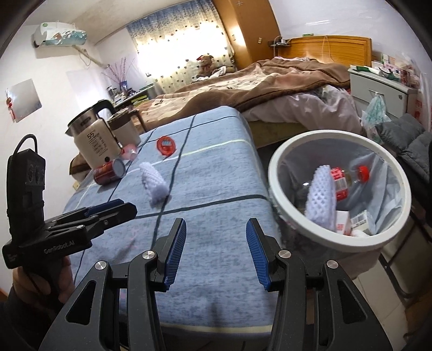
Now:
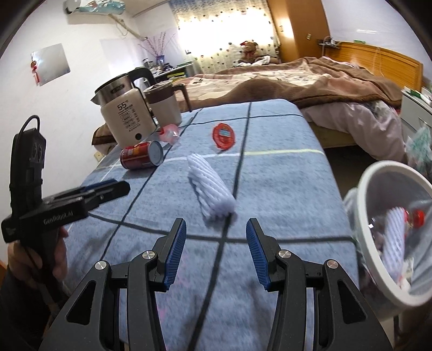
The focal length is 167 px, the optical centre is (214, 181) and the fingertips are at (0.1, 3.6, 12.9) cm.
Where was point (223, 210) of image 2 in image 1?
[160, 195]
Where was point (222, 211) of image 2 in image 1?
[160, 195]
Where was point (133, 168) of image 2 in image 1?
[104, 183]
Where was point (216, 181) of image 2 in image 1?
[155, 176]
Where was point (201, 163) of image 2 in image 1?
[147, 167]
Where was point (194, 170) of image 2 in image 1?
[143, 173]
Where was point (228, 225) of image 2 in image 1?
[165, 204]
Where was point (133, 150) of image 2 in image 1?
[102, 168]
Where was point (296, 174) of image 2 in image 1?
[217, 160]
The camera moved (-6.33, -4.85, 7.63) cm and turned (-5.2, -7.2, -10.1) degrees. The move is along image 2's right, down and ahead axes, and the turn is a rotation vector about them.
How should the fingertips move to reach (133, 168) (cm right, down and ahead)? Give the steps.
Match in image 1: (104, 183)
Lens distortion: too large to triangulate
Depth by eye: about 31.8 cm
Right of the camera: about -17.1 cm
Down from the camera: about -2.7 cm
From the fingertips = (right, down, depth) - fingertips = (-17.1, -2.7, 31.8) - (0.1, 3.6, 12.9) = (-17.2, -6.3, 18.9) cm
Between the fingers? no
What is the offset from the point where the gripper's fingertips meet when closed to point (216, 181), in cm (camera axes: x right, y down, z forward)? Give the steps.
Match in image 1: (155, 176)
Lens distortion: too large to triangulate
Depth by eye: about 20.1 cm
Right of the camera = (x - centre x) * depth / focal length = (216 - 214) * 20.1 / 167 = 0.2 cm
Down from the camera = (y - centre y) * depth / focal length = (181 - 181) * 20.1 / 167 = 0.0 cm
From the fingertips = (right, down, depth) - fingertips = (0.2, 0.0, 20.1) - (0.1, 3.6, 12.9) = (0.1, -3.6, 7.2) cm
Between the fingers? no
